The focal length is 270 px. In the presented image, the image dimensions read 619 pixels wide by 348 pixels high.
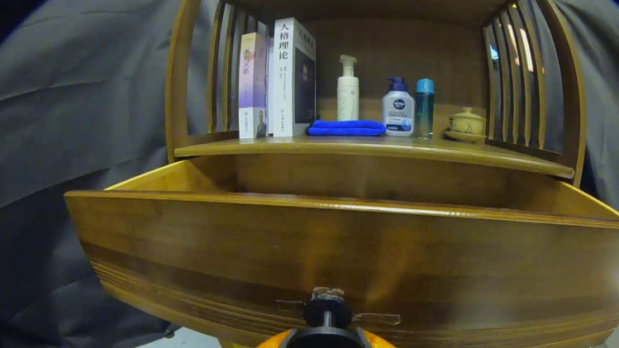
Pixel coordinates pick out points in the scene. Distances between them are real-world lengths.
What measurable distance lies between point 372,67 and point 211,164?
0.44 meters

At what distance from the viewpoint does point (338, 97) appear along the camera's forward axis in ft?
1.77

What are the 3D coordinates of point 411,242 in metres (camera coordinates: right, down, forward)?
(0.050, 0.037, 0.122)

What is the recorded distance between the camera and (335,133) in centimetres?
47.1

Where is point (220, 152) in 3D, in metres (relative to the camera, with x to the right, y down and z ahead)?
(-0.117, -0.036, 0.345)

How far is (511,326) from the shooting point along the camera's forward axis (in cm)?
11.2

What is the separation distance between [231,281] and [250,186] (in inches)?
12.59

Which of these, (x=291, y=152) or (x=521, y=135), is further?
(x=521, y=135)

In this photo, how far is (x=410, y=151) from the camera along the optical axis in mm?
275

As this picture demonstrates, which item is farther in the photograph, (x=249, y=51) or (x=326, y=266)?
(x=249, y=51)

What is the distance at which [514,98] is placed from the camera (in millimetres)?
378

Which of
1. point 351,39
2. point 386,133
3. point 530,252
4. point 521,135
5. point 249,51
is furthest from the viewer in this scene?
point 351,39

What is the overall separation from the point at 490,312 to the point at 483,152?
0.23m

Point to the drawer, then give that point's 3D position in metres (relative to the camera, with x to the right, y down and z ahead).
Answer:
(367, 274), at (0.030, 0.059, 0.130)

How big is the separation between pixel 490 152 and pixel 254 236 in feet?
1.00

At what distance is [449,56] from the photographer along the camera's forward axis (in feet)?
1.73

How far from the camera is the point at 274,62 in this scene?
440mm

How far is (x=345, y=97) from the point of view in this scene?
52.5cm
